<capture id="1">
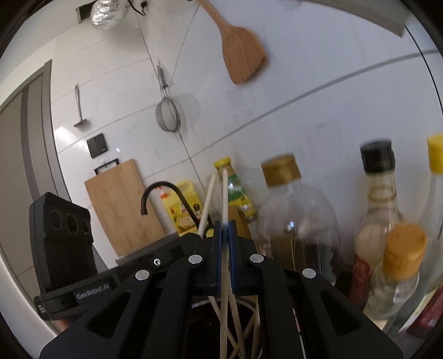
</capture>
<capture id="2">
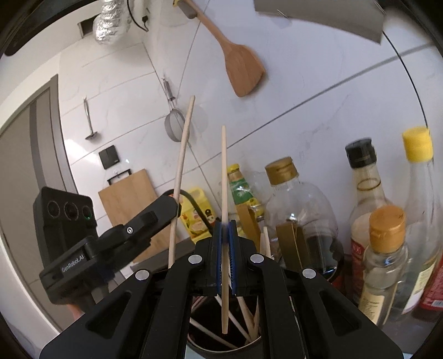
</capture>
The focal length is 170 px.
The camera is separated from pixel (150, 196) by 69.3 centimeters.
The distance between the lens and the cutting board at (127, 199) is 65.8 centimeters.
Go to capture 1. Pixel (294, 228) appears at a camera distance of 13.4 centimeters.
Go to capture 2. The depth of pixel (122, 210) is 64.5 centimeters.
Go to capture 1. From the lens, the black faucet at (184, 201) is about 58.7 centimeters away.
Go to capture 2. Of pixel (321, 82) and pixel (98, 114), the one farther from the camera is pixel (98, 114).
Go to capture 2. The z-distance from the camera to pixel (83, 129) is 60.1 centimeters.
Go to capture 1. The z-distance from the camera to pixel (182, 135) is 70.2 centimeters.
